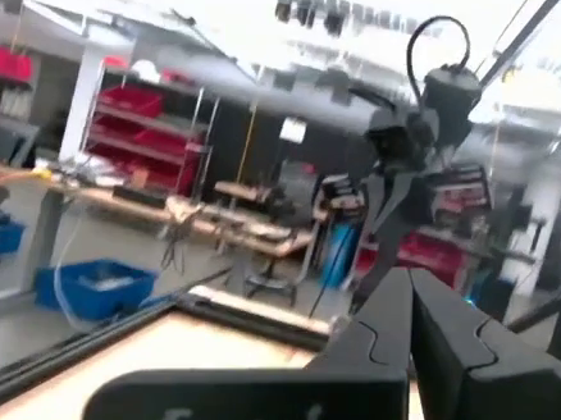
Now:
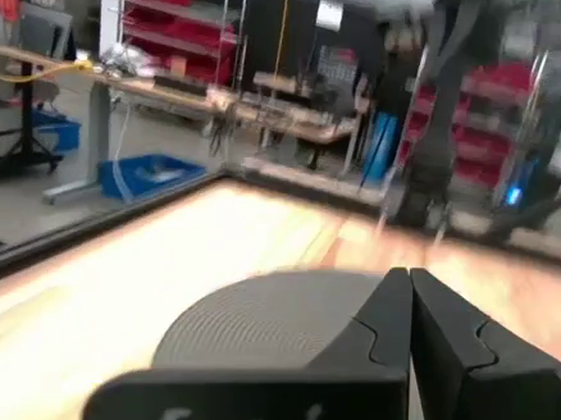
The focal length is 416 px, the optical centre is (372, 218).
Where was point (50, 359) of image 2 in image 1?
out of view
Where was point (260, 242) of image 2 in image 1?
hidden
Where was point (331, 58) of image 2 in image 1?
[291, 171]
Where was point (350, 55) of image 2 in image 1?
[310, 169]
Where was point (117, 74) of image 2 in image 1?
[74, 184]
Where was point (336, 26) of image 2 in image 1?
[299, 140]
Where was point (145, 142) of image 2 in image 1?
[93, 246]
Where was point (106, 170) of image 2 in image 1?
[45, 279]
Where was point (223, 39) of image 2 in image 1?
[188, 147]
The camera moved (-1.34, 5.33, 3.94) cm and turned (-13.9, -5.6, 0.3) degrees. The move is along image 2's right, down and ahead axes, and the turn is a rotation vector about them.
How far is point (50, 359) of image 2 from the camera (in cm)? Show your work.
Same point in image 1: out of view, so can't triangulate
Depth ≈ 30.5 cm
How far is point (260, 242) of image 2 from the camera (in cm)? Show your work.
Same point in image 1: hidden, so can't triangulate
Depth ≈ 57.7 cm
